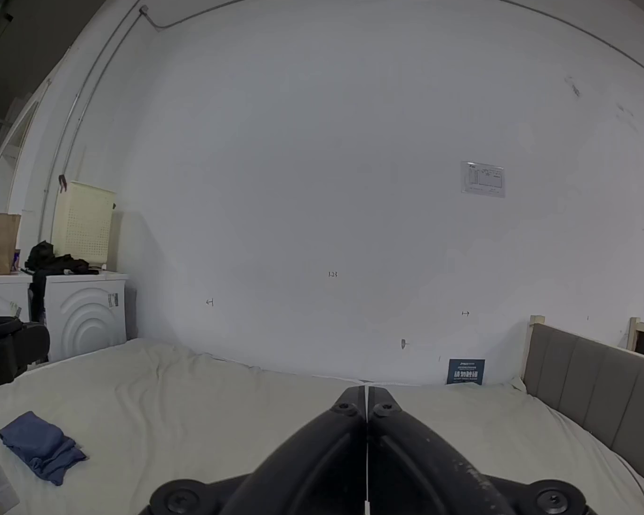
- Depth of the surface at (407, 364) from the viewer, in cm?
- Around 108.2 cm.
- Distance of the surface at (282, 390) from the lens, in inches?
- The depth is 36.9 in.
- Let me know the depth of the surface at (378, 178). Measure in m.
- It's roughly 1.178 m from the lens.
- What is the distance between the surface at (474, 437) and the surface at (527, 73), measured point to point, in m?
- My estimate is 1.891 m.
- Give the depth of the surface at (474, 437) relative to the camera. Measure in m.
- Maybe 0.562 m.
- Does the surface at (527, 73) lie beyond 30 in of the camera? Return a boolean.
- true
